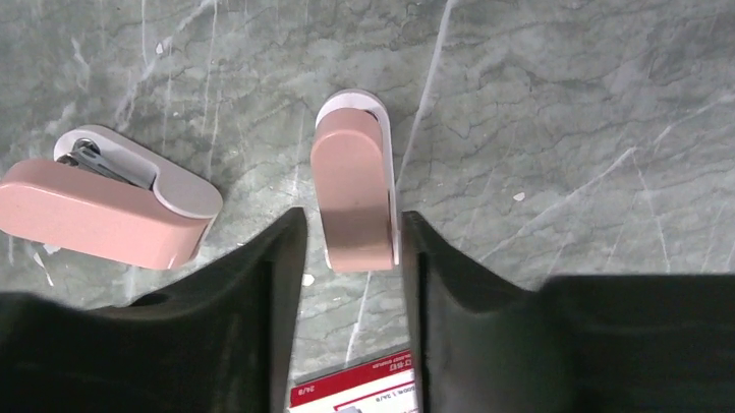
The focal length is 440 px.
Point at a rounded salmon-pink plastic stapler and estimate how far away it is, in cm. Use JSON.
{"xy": [109, 203], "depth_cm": 14.2}
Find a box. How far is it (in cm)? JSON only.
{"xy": [373, 388], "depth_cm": 20.1}
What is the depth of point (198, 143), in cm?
17.4
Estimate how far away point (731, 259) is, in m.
0.19
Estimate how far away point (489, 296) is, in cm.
7.4
